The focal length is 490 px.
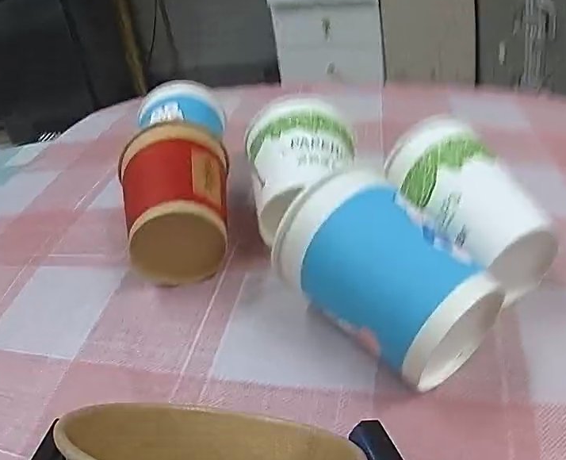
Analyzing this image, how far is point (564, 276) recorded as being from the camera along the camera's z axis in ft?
0.828

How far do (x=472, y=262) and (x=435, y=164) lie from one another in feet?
0.242

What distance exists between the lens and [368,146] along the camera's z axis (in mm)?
408

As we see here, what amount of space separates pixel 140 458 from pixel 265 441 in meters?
0.034

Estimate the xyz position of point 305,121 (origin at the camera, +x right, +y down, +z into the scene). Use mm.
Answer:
(15, -67, 295)

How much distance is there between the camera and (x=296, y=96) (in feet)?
1.766

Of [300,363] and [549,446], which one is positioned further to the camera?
[300,363]

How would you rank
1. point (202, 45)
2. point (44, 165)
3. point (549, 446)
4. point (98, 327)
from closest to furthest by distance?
point (549, 446) < point (98, 327) < point (44, 165) < point (202, 45)

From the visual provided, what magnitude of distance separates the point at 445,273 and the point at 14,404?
21.6 centimetres

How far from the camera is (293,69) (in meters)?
1.735

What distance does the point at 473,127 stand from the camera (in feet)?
1.413

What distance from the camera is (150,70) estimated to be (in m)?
2.245

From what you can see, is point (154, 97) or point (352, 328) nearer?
point (352, 328)

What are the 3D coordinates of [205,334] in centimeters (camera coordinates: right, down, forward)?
(-3.9, 5.3, 24.3)

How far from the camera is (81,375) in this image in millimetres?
225

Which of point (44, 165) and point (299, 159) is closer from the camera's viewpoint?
point (299, 159)

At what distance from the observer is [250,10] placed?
212.1 cm

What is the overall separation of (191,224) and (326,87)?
0.353 meters

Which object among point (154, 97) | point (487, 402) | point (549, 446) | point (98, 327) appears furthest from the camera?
point (154, 97)

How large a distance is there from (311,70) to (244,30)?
2.145 feet

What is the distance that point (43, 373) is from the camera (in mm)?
229

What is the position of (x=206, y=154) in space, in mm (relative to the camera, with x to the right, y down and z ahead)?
(-46, -47, 295)

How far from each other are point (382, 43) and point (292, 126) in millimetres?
1486
